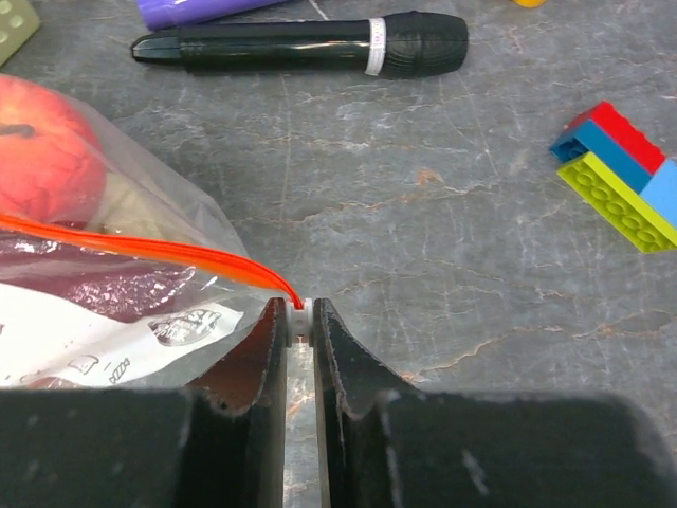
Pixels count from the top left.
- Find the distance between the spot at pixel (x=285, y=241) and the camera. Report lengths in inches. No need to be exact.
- 13 in from the camera.
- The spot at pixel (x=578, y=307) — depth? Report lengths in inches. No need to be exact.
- That's 14 in.
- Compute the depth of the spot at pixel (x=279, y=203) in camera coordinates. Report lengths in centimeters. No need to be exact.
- Maybe 33 cm.
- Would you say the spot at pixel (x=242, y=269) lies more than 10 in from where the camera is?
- No
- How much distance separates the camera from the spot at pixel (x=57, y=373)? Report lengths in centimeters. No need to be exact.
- Somewhere near 16 cm.
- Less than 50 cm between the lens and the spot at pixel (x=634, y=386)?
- Yes
